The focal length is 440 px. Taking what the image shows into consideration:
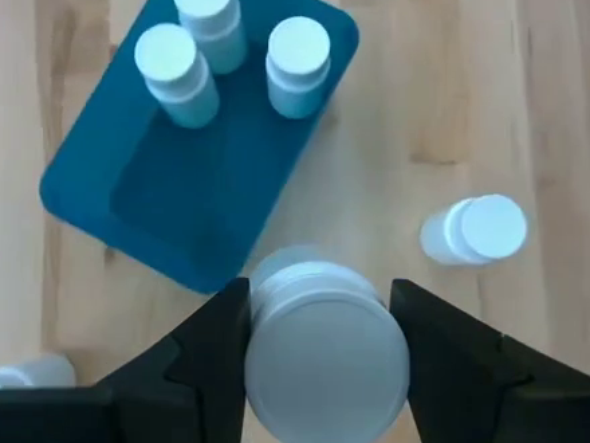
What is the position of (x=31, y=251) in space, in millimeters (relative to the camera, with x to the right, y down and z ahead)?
(-192, 22, 309)

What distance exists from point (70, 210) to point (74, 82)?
0.13 metres

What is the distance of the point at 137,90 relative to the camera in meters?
0.28

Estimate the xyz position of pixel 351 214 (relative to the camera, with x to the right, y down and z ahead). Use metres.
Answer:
(0.042, -0.005, 0.323)

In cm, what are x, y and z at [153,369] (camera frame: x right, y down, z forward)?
(-2.0, 2.1, 6.2)

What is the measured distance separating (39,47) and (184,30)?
0.16 meters

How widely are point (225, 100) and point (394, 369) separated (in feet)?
0.91

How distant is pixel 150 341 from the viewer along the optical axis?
30.4 centimetres

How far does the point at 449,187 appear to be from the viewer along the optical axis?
32.9 centimetres

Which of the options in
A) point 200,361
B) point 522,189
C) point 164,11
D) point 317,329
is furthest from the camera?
point 522,189

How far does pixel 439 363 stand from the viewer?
8.0cm

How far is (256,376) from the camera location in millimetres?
90

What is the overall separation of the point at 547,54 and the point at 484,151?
3.83 inches

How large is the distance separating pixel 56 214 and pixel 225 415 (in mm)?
214

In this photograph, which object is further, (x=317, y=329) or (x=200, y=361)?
(x=317, y=329)

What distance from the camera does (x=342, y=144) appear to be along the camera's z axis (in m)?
0.33

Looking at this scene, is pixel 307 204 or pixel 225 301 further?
pixel 307 204

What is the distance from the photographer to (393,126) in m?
0.33

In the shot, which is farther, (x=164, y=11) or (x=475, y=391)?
(x=164, y=11)

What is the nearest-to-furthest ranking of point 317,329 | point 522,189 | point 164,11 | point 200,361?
point 200,361, point 317,329, point 164,11, point 522,189

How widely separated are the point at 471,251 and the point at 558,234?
119 mm

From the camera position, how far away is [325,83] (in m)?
0.28

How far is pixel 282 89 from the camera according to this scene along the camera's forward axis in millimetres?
281
